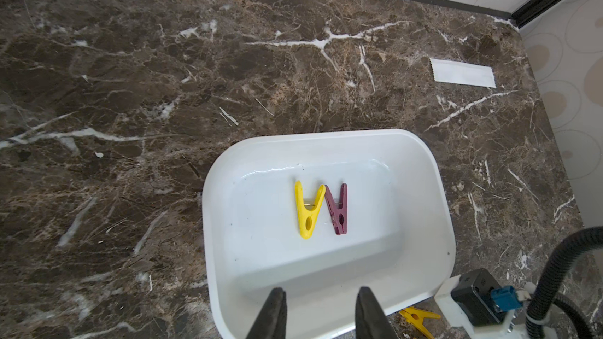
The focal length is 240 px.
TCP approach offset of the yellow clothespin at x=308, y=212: 5.8 inches
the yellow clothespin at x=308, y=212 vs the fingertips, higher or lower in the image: Higher
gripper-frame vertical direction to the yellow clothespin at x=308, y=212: Down
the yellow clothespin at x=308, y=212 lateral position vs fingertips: Left: 0.5 inches
